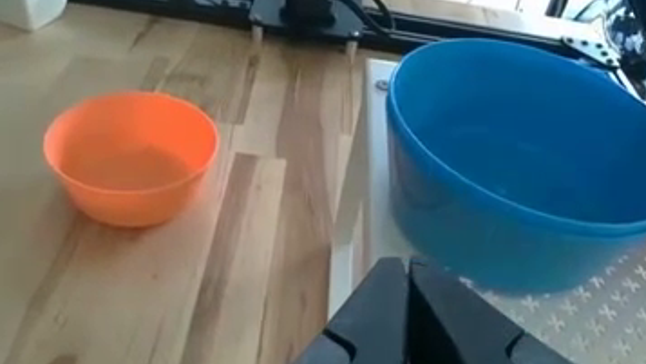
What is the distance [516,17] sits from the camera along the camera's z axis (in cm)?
80.1

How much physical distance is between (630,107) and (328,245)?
9.64 inches

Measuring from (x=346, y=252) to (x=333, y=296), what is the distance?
0.04 metres

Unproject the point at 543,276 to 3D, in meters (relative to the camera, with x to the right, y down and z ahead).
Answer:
(0.078, 0.033, 0.203)

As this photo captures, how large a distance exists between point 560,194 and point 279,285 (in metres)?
0.21

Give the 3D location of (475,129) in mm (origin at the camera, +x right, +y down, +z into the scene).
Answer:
(71, -24, 268)

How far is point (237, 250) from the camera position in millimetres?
419

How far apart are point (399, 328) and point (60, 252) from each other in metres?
0.37

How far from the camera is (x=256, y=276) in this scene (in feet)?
1.33

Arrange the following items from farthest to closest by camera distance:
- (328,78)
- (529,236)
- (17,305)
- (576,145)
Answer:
(328,78) > (17,305) > (576,145) > (529,236)

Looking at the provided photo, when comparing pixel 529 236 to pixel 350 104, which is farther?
pixel 350 104

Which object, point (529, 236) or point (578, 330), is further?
point (578, 330)

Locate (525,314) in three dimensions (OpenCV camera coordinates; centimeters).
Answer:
(7.5, 4.9, 21.4)

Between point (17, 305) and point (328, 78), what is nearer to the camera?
point (17, 305)

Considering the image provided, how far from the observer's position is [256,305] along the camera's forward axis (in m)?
0.39

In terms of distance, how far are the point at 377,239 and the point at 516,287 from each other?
5.5 cm

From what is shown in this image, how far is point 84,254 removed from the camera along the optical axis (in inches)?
15.69

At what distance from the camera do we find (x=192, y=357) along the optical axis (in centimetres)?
35.2

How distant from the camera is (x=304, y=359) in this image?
0.221 feet

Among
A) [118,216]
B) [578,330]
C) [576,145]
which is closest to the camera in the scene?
[578,330]

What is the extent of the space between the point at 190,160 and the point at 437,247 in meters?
0.29

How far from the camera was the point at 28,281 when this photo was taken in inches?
14.84

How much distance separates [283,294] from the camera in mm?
395
